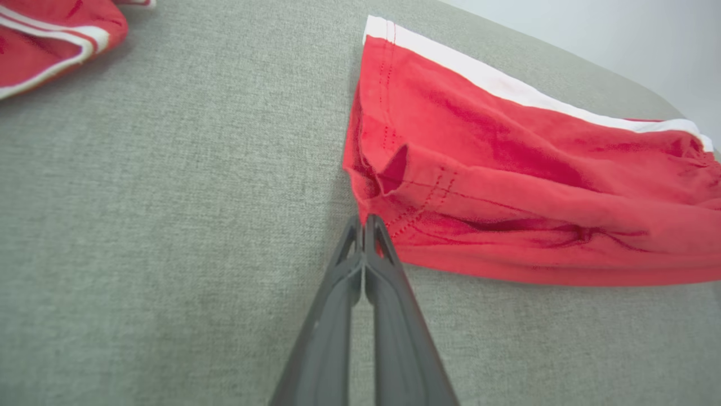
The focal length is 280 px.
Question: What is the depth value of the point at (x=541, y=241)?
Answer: Roughly 12.9 cm.

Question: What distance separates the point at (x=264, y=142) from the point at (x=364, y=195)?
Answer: The distance is about 5.1 cm.

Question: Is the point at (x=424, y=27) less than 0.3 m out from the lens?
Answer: Yep.

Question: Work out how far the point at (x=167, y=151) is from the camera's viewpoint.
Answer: Approximately 11.0 cm.

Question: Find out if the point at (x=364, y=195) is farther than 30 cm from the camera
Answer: Nope.

